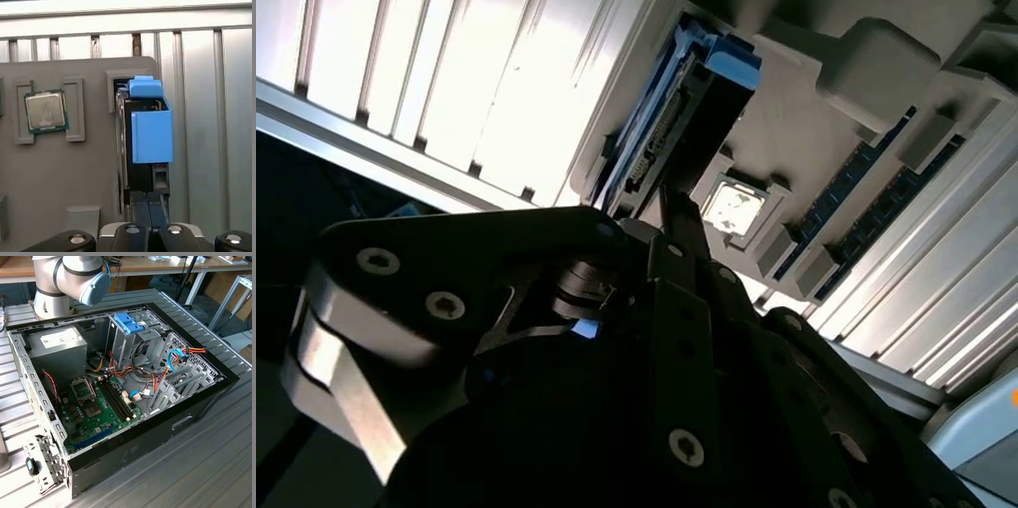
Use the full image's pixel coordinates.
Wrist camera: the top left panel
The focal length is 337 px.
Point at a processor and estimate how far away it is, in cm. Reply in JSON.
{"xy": [46, 112], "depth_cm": 30.5}
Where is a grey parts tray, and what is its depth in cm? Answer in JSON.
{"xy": [76, 192], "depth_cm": 32.0}
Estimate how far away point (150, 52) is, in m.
0.327
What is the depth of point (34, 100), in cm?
30.4
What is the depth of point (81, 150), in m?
0.318
